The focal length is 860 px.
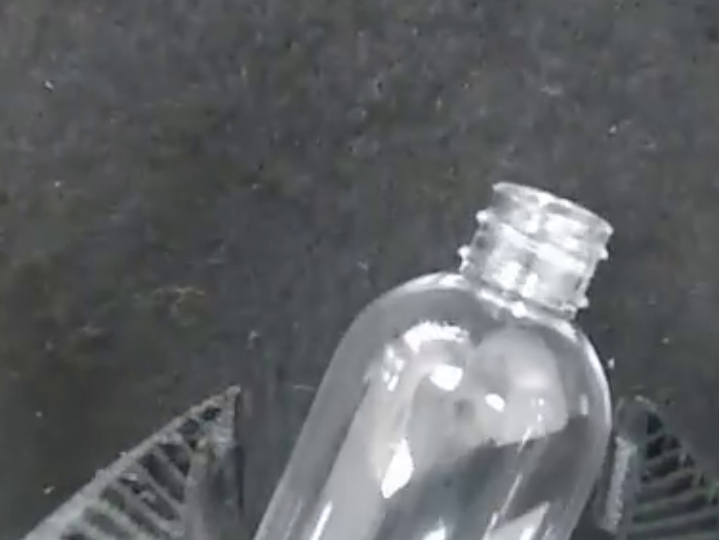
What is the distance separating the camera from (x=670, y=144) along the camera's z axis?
0.143m

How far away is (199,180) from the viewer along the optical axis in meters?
0.150

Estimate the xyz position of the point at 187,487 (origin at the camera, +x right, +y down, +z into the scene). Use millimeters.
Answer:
(-22, 28, 109)

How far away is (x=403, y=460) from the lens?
0.119m

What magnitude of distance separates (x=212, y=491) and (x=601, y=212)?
77 millimetres

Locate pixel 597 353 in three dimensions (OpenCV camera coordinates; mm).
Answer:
(39, 14, 144)

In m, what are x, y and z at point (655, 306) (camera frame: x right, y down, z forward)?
(0.048, 0.006, 0.142)

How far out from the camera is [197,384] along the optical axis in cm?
15.0

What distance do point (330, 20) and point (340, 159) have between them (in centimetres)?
2.4

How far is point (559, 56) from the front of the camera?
14.5 cm

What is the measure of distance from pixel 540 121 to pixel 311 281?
0.152 ft

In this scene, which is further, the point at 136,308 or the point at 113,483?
the point at 136,308

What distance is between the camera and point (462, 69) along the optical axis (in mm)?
146

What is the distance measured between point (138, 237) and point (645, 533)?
95 mm

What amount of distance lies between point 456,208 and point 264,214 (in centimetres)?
3.3

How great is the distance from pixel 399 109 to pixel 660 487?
0.072m

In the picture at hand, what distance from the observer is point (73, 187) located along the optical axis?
154mm

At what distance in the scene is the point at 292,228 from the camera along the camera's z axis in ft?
0.485

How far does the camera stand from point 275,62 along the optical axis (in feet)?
0.489
